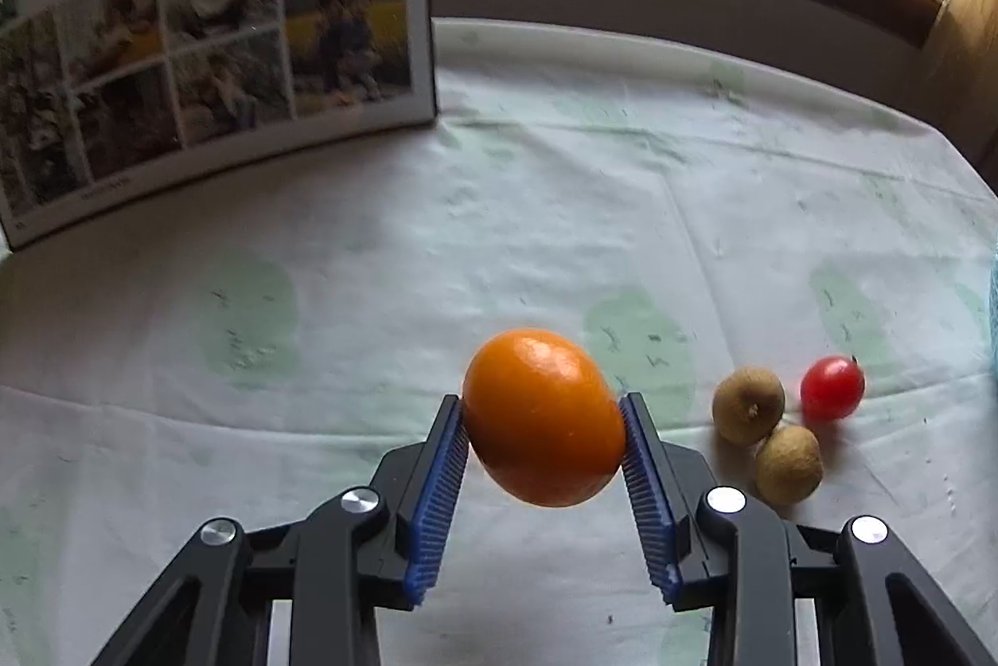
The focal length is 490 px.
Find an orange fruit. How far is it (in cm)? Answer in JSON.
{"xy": [540, 412], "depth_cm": 10.0}
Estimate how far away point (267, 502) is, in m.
0.12
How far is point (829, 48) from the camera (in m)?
0.62
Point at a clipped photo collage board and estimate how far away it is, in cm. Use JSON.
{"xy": [200, 48], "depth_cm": 18.2}
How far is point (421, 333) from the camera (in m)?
0.17
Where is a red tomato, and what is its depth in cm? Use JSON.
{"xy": [832, 387], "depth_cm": 16.0}
